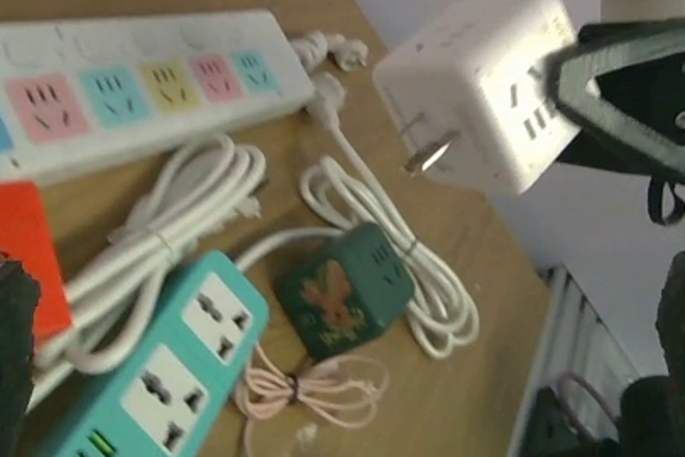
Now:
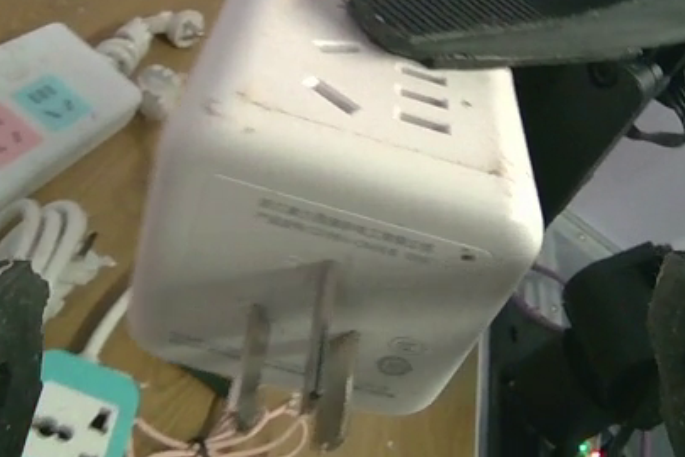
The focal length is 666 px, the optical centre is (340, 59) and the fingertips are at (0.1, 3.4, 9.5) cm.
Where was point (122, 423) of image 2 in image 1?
[254, 330]
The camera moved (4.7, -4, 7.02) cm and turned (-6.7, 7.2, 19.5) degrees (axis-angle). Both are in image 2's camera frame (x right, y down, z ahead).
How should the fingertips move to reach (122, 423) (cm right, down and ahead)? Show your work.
Match in image 1: (254, 330)
Lens distortion: small
Corrected for the turn = (254, 330) rotated by (6.7, -7.2, -19.5) degrees = (255, 274)
Parallax in y = 274 - 423 = -149 px
Pixels from centre = 274 - 59 = 215 px
Depth = (focal length * move down - pixels from centre * move ahead) / parallax = (666 * (-4) - 215 * 7.02) / (-149) = (-2664 - 1509.3) / (-149) = -4173.3 / (-149) = 28.0 cm
Right of the camera: about -9.3 cm
Down from the camera: about 15.5 cm
From the fingertips = (right, down, depth) - fingertips = (-9.3, 15.5, 28.0) - (0.1, 3.4, 9.5) = (-9.4, 12.1, 18.5) cm
Would the fingertips close on that exact spot? no
